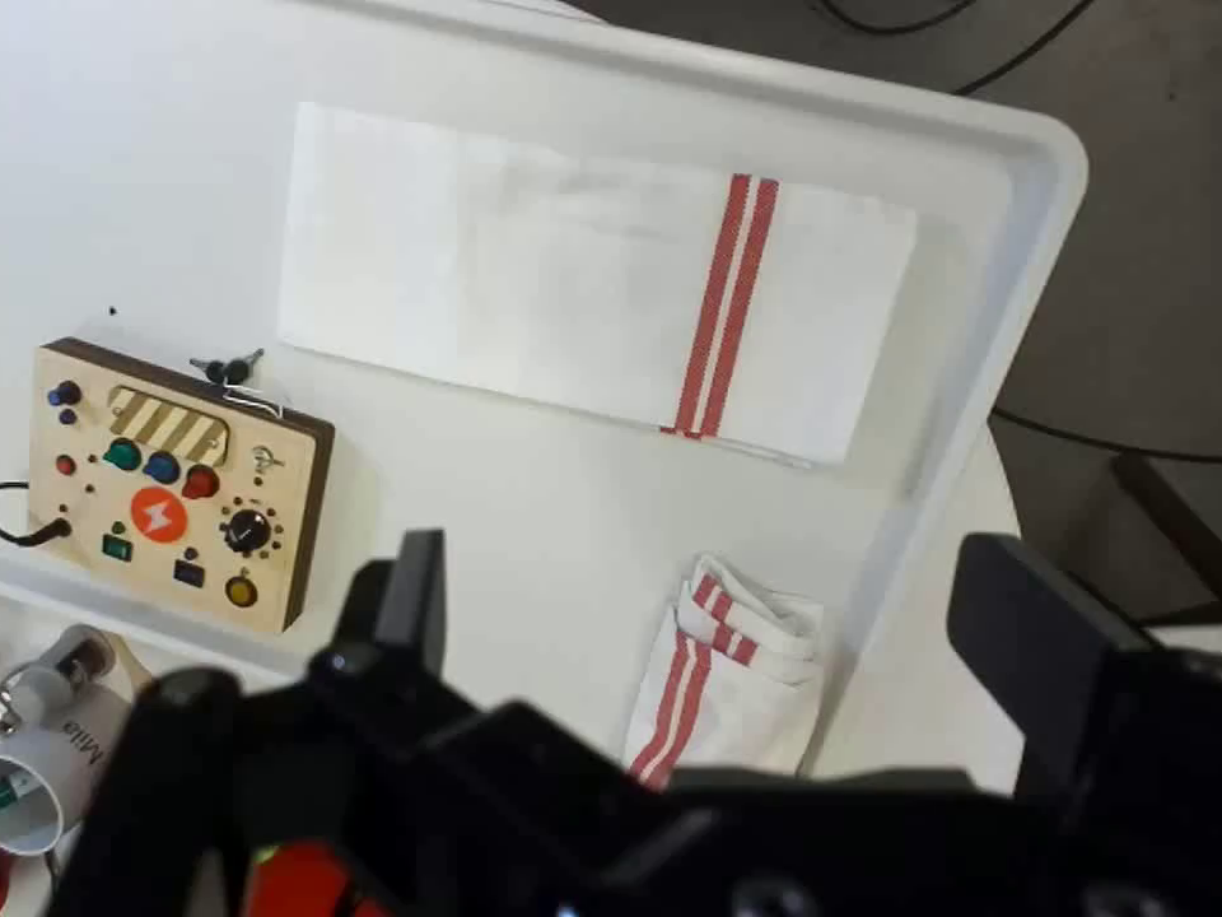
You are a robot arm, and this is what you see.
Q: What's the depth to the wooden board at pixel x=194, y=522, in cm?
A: 60
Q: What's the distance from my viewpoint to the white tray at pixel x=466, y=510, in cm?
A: 59
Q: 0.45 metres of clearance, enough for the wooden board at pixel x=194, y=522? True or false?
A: true
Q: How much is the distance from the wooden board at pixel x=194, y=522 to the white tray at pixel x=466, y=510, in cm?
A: 18
